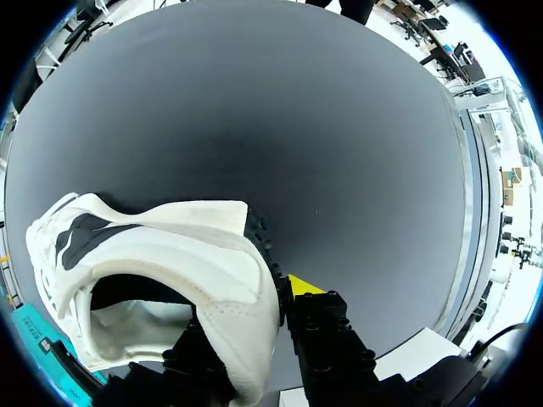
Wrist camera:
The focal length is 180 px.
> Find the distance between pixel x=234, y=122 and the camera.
~15.3 cm.
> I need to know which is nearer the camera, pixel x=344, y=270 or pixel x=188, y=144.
Pixel x=188, y=144.
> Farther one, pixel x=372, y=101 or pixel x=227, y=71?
Pixel x=372, y=101.
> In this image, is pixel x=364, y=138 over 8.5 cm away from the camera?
Yep.
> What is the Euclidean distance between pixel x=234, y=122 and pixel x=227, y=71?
~6.8 cm.
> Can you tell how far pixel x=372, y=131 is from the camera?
~17.9 cm.
